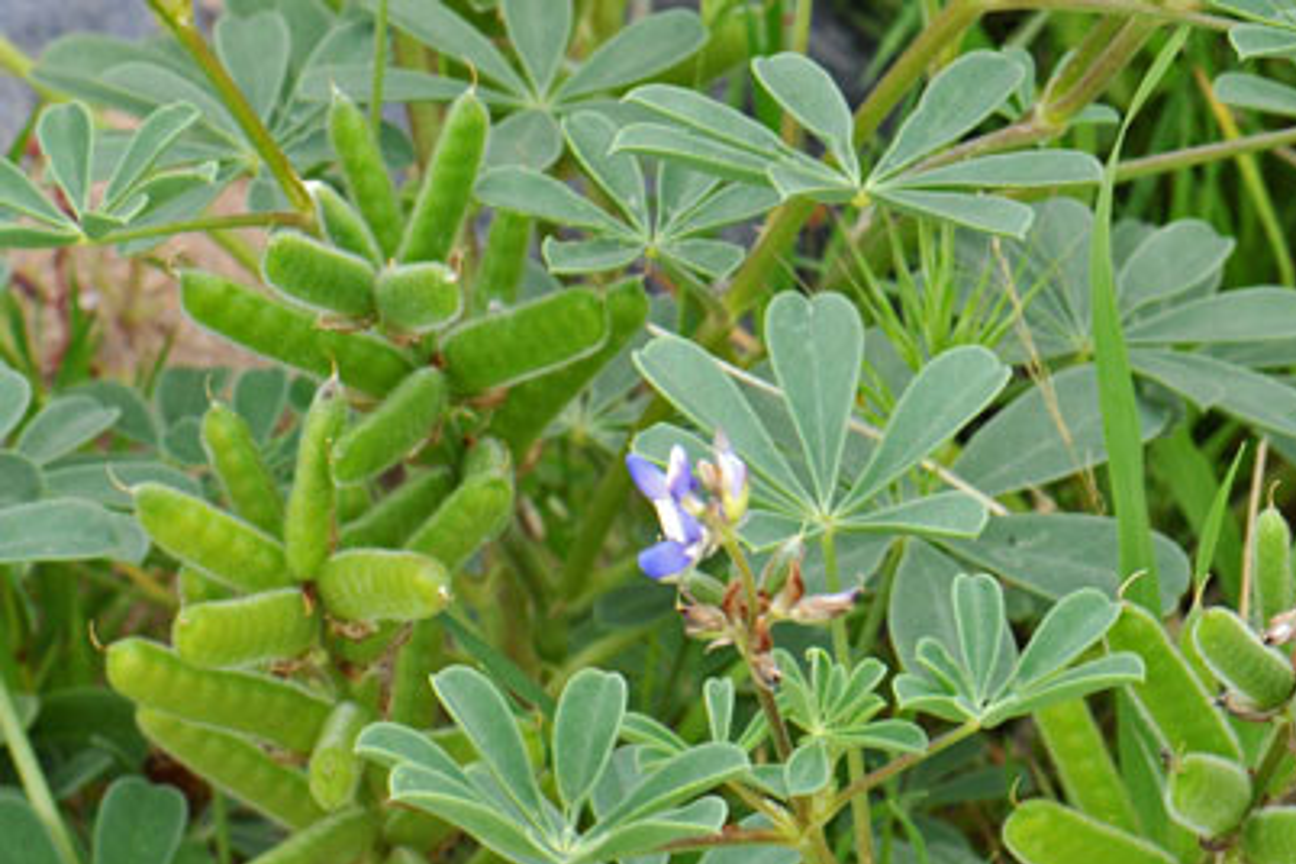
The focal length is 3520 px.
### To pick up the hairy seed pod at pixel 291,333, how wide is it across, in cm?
About 1.0 centimetres.

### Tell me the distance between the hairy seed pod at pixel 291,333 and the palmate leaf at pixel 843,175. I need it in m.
About 0.109 metres.

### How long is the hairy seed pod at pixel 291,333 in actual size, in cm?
About 4.5 centimetres.

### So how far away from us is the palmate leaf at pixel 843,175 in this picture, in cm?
About 67.3 centimetres.

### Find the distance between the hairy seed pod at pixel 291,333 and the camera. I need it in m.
About 0.669 metres.

